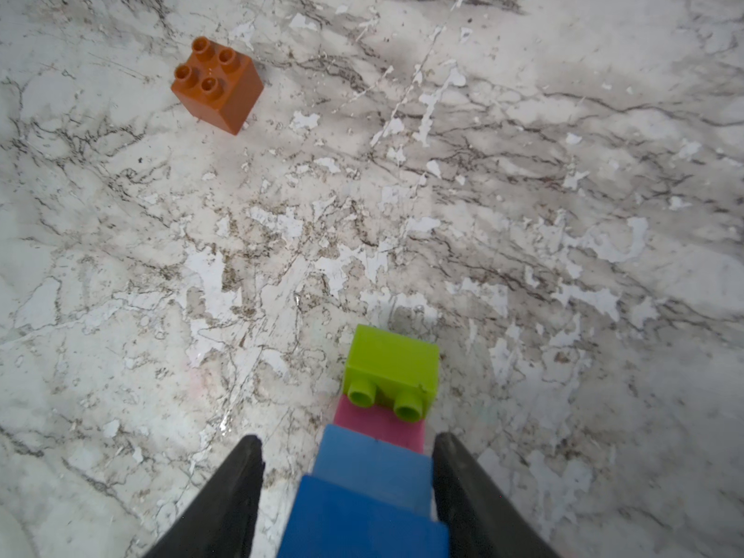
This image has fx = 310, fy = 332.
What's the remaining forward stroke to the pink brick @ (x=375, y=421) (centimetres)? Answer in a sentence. Moving straight along its axis, the tool tip reaches the level of the pink brick @ (x=375, y=421) after 1.4 cm.
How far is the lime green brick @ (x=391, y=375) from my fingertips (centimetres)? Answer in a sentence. The lime green brick @ (x=391, y=375) is located 2.8 cm from the end effector's fingertips.
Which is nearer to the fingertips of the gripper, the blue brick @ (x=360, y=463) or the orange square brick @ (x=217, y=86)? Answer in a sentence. For the blue brick @ (x=360, y=463) versus the orange square brick @ (x=217, y=86), the item nearer the tool tip is the blue brick.
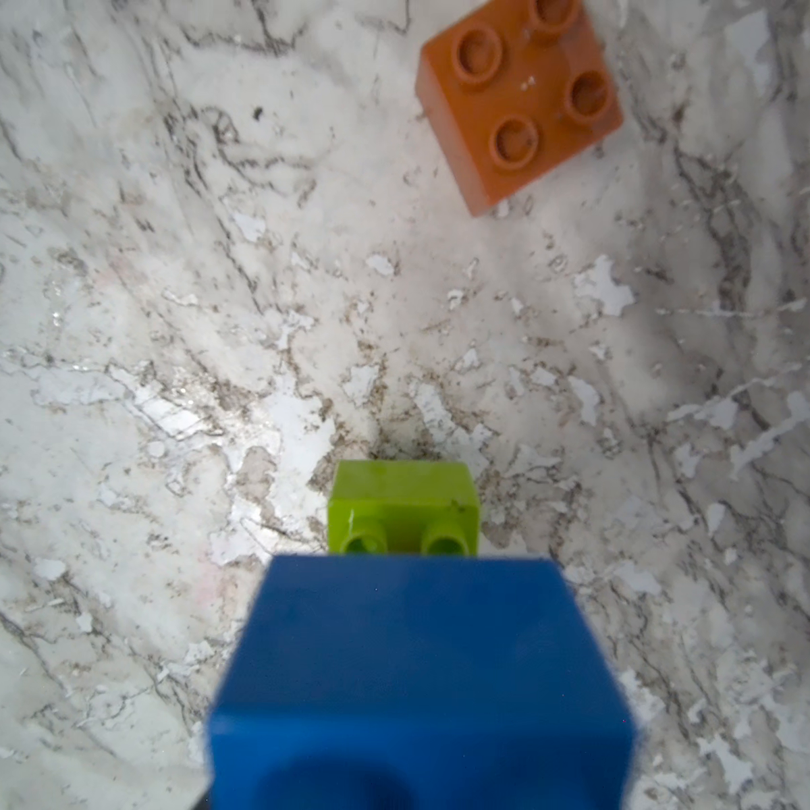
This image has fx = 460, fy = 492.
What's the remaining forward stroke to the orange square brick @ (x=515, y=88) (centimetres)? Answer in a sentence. Moving straight along its axis, the tool tip reaches the level of the orange square brick @ (x=515, y=88) after 4.5 cm.
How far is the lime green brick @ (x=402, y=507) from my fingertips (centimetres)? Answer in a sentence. The lime green brick @ (x=402, y=507) is located 3.1 cm from the end effector's fingertips.
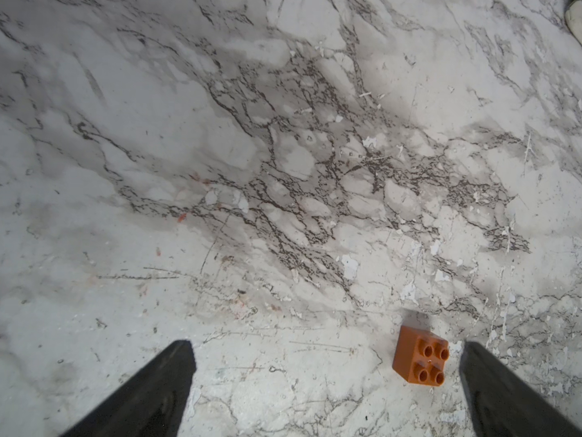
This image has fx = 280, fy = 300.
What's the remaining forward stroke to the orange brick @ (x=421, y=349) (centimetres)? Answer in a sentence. Moving straight along its axis, the tool tip reaches the level of the orange brick @ (x=421, y=349) after 6.7 cm.
